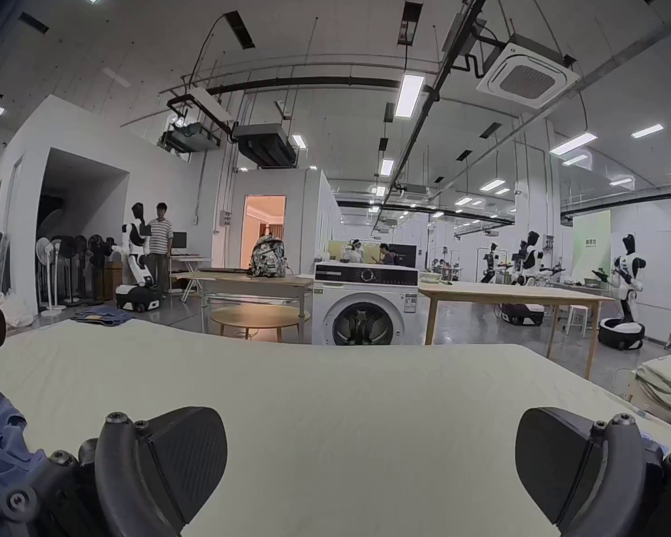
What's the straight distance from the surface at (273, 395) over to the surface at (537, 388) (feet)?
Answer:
~2.3 ft.
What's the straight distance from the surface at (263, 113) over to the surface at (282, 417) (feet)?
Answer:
~26.8 ft.
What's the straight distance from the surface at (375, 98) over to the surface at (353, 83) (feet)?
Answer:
~9.6 ft.
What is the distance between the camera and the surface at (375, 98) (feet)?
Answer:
~19.0 ft.
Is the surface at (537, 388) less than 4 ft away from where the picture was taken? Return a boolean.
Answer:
True
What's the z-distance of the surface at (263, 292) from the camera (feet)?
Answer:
~5.1 ft.
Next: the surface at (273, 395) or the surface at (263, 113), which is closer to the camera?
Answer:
The surface at (273, 395).
